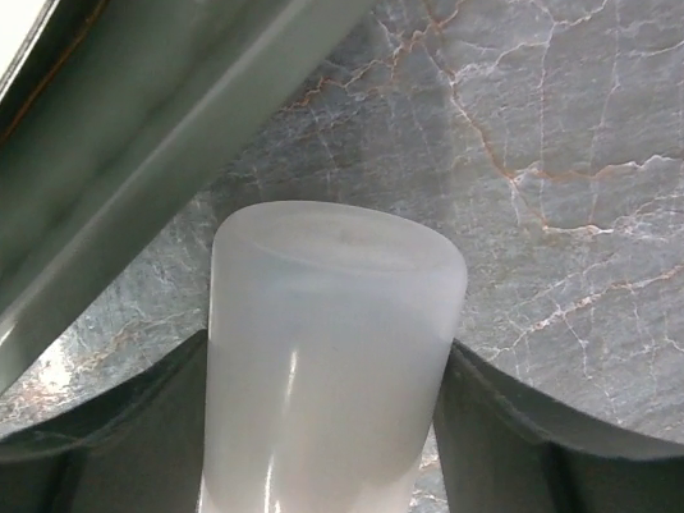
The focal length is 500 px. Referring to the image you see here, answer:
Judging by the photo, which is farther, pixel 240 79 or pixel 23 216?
pixel 23 216

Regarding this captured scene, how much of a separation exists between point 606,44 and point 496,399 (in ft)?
0.364

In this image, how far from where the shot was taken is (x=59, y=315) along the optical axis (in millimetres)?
75

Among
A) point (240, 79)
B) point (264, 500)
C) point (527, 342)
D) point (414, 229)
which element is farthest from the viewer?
point (527, 342)

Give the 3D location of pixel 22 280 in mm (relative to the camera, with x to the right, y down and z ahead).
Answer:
(-50, 4, 76)

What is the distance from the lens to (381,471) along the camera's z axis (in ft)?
0.385

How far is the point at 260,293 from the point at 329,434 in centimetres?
3.5

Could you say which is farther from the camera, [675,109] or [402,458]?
[675,109]

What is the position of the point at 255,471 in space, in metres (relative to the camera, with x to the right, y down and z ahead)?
(-0.020, 0.050, 0.114)

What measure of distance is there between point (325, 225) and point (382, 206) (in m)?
0.029

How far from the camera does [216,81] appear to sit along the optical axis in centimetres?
6.9

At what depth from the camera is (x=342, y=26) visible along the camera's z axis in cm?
6.9

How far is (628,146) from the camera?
15.6 cm

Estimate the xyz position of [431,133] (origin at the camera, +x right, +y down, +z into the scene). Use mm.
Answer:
(25, -34, 142)

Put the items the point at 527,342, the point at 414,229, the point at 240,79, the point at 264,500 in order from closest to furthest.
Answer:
the point at 240,79 < the point at 264,500 < the point at 414,229 < the point at 527,342

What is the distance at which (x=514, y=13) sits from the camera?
135 millimetres

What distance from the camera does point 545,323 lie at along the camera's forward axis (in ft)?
0.568

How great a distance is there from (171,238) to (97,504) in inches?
3.21

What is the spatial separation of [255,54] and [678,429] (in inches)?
8.91

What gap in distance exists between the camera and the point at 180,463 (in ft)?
0.345

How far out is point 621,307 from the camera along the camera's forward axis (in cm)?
17.7

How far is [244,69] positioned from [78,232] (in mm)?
34

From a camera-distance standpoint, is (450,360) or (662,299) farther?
(662,299)
